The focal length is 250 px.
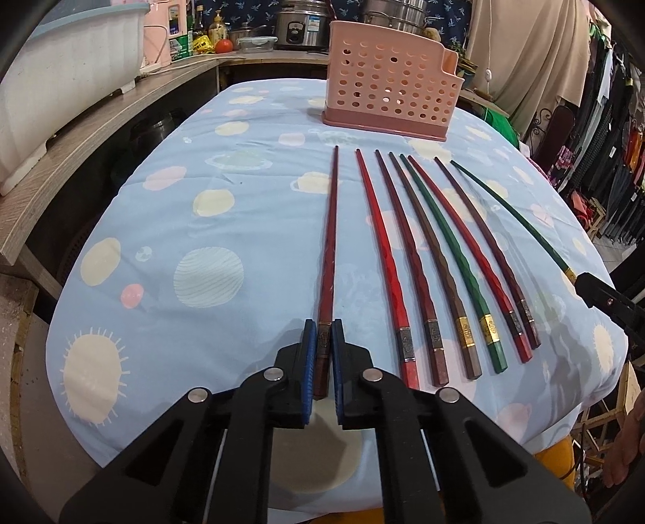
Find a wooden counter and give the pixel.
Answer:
(81,133)

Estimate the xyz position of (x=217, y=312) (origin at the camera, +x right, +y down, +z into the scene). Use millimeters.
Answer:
(-60, 29, 130)

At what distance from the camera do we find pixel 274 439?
9.3 centimetres

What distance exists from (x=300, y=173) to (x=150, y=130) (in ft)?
1.653

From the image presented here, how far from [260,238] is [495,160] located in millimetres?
378

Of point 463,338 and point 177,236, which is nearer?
point 463,338

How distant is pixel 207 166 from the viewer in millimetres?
215

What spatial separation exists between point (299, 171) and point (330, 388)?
0.594 feet

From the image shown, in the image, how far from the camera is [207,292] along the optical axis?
0.136 metres

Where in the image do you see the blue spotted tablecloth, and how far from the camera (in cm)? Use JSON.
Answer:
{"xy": [169, 226], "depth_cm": 16.4}

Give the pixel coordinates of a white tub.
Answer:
[61,73]

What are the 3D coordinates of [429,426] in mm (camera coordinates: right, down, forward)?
(35, 54, 63)

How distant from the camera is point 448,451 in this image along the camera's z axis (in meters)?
0.046

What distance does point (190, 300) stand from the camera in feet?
0.433

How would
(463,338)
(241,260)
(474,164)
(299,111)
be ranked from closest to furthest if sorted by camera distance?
(463,338)
(241,260)
(474,164)
(299,111)

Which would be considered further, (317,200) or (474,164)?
(474,164)

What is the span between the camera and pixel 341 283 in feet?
0.491

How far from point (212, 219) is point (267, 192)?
0.165 feet

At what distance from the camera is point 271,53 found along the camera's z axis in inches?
25.39

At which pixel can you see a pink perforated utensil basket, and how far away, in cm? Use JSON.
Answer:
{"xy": [389, 103], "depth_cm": 26.3}

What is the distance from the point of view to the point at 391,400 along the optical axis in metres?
0.065
